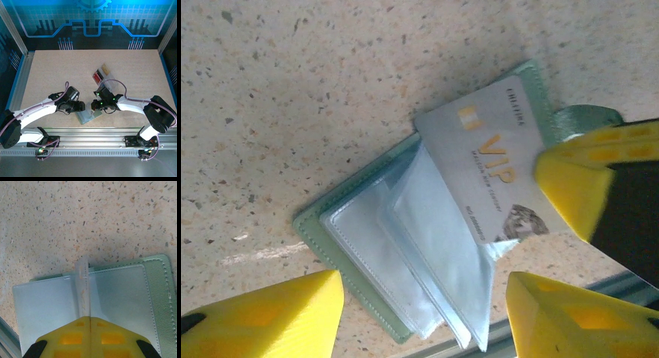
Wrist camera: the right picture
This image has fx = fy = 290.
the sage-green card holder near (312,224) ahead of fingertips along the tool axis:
50 mm
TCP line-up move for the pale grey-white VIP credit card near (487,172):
right: 33 mm; up: 7 mm
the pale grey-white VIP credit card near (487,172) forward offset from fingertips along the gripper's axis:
70 mm
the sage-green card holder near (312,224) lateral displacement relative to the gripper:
left: 56 mm
